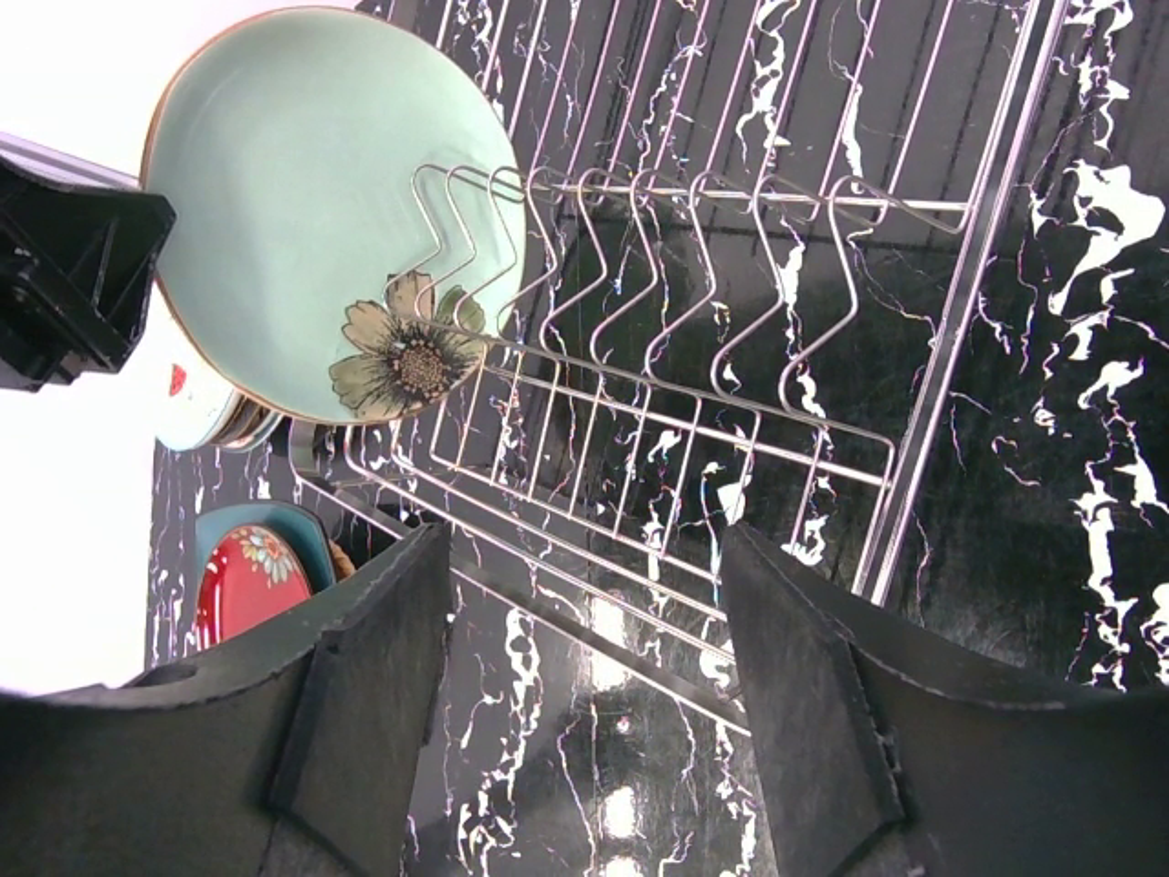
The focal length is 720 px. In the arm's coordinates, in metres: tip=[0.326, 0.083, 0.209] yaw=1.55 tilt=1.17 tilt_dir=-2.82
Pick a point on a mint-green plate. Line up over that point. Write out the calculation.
Mint-green plate: at (294, 128)
Going straight down, the gripper lands at: (877, 556)
Error right in the image ~ -0.196 m
Error up in the image ~ 0.195 m
Image right, in the arm's axes = (cos(yaw), sin(yaw)) = (cos(1.55), sin(1.55)) = (0.021, 1.000)
Image up, in the arm's axes = (-sin(yaw), cos(yaw)) = (-1.000, 0.021)
Move = error right * image right + error up * image up = -0.196 * (0.021, 1.000) + 0.195 * (-1.000, 0.021) = (-0.199, -0.192) m
Goal = tip + move = (0.326, 0.083) + (-0.199, -0.192) = (0.127, -0.109) m
Length of the move = sqrt((-0.199)**2 + (-0.192)**2) = 0.277 m
Already lined up (within 0.02 m)? 0.277 >= 0.02, so no
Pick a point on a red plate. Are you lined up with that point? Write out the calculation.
Red plate: at (252, 576)
Going straight down, the gripper lands at: (877, 556)
Error right in the image ~ -0.423 m
Error up in the image ~ -0.008 m
Image right, in the arm's axes = (cos(yaw), sin(yaw)) = (cos(1.55), sin(1.55)) = (0.021, 1.000)
Image up, in the arm's axes = (-sin(yaw), cos(yaw)) = (-1.000, 0.021)
Move = error right * image right + error up * image up = -0.423 * (0.021, 1.000) + (-0.008) * (-1.000, 0.021) = (-0.001, -0.423) m
Goal = tip + move = (0.326, 0.083) + (-0.001, -0.423) = (0.325, -0.340) m
Length of the move = sqrt((-0.001)**2 + (-0.423)**2) = 0.423 m
Lined up (within 0.02 m)? 0.423 >= 0.02, so no
